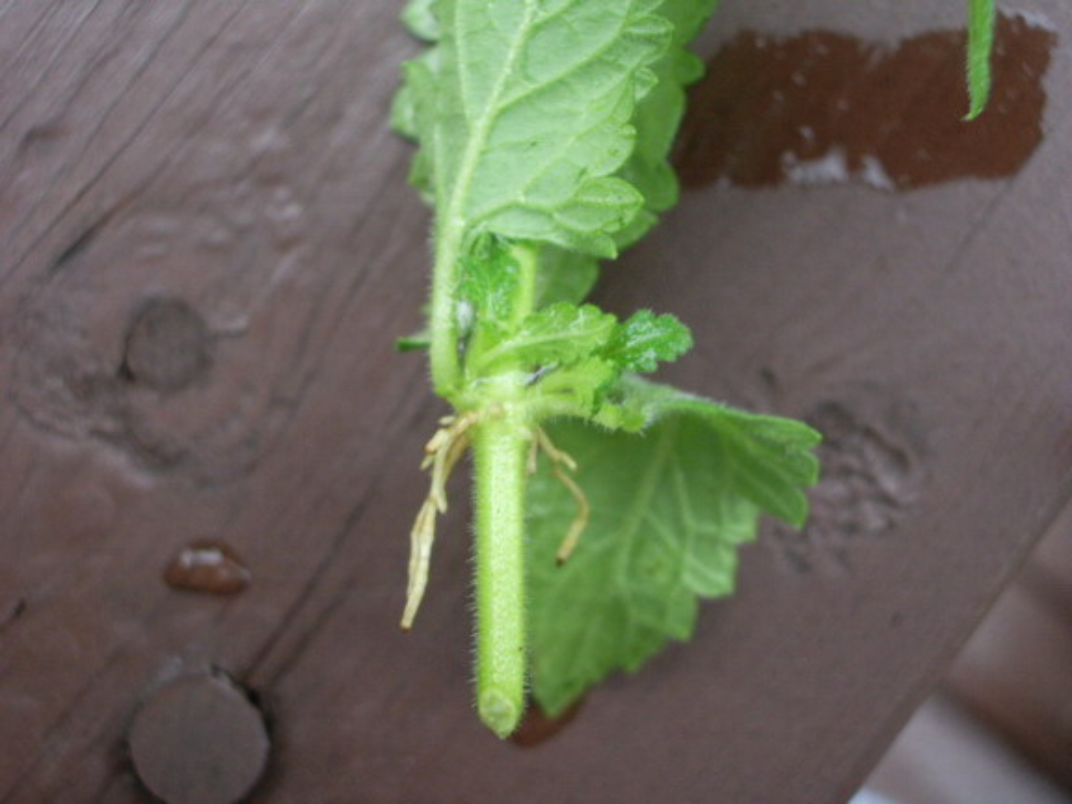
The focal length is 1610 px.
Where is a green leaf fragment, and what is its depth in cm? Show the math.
Pixel: (652, 533)
Opposite edges: (533, 693), (756, 417)
Apparent span = √((756 − 533)² + (693 − 417)²) = 355 px
Real span ≈ 2.8 cm
Depth = focal length × real span ÷ apparent span = 1610 × 2.8 ÷ 355 = 12.7 cm
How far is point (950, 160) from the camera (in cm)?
12.6
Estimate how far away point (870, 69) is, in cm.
12.6
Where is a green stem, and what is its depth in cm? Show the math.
Pixel: (499, 570)
Opposite edges: (499, 734), (507, 410)
Apparent span = √((507 − 499)² + (734 − 410)²) = 324 px
Real span ≈ 2.2 cm
Depth = focal length × real span ÷ apparent span = 1610 × 2.2 ÷ 324 = 10.9 cm
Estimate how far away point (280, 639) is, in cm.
13.2
